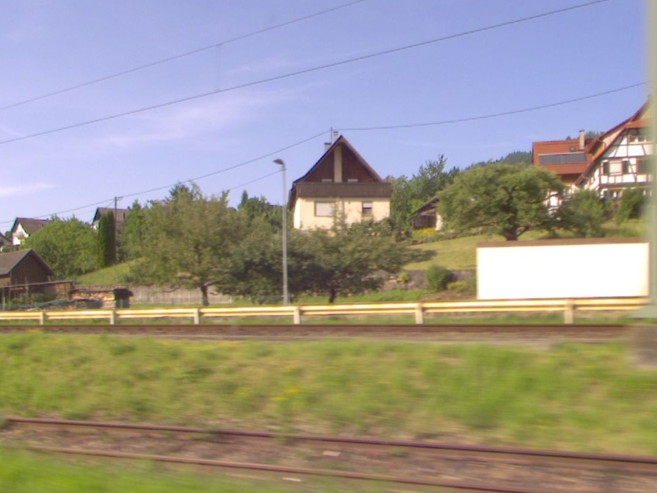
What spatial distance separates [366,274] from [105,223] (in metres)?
42.9

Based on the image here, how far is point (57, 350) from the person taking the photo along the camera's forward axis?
12.3 meters

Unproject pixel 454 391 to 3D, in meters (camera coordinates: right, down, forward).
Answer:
(1.64, 1.80, 8.45)

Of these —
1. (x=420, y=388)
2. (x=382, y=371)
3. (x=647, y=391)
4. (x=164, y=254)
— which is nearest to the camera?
(x=647, y=391)

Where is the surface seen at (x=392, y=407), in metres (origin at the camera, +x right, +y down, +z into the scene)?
(0.82, 1.97, 8.28)

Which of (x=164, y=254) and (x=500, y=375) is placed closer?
(x=500, y=375)

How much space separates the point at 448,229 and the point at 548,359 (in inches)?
1484

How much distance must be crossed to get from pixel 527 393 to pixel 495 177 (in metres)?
34.3

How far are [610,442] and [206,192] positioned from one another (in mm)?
30896

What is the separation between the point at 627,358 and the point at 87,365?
8781 millimetres

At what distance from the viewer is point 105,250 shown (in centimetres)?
7124

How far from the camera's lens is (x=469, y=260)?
148 ft

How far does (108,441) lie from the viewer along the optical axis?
25.5 ft

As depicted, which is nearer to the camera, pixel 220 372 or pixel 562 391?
pixel 562 391

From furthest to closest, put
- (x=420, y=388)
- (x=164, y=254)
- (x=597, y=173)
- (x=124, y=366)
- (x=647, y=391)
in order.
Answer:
(x=597, y=173) > (x=164, y=254) > (x=124, y=366) > (x=420, y=388) > (x=647, y=391)

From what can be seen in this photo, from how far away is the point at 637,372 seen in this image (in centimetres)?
825

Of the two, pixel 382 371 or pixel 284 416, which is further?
pixel 382 371

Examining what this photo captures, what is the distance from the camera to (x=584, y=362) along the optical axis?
8770 millimetres

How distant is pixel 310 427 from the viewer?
27.0ft

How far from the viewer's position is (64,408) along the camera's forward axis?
981 cm

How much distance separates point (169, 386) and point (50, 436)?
2.36 meters

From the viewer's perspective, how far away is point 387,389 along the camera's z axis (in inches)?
341

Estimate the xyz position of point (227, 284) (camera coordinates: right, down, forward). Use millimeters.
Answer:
(-4938, 1797, 32427)
